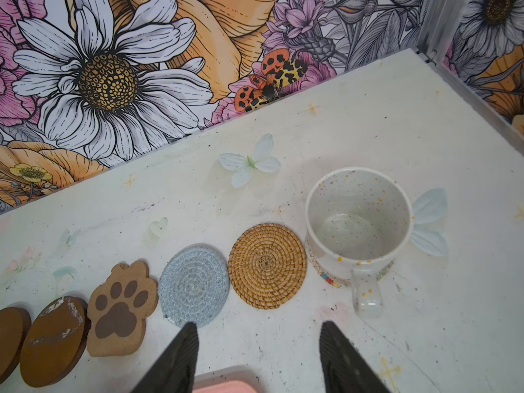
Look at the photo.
Q1. Were the speckled white mug moved across to the gripper's other side, would it appear left of the gripper in the image?
1. no 2. yes
A1. 2. yes

Q2. If this photo were printed and then turned round through a half circle, which side would the speckled white mug be on, right or left?
1. right 2. left
A2. 2. left

